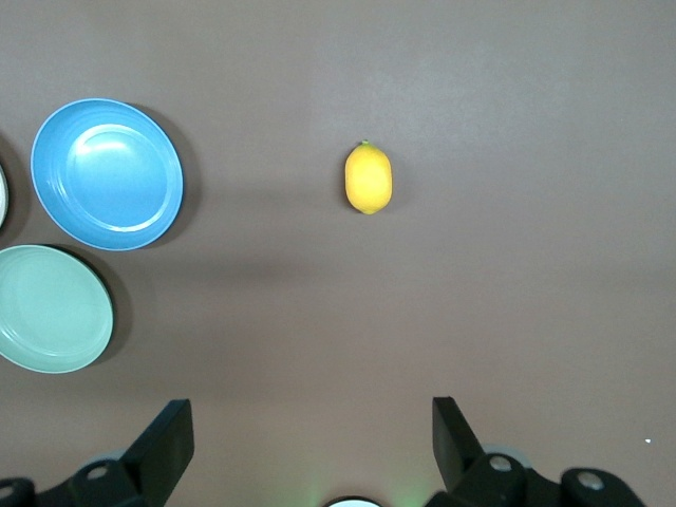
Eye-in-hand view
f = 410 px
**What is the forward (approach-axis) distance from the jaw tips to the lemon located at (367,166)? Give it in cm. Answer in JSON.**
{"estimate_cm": 34.5}

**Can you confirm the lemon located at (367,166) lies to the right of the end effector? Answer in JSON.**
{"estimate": true}

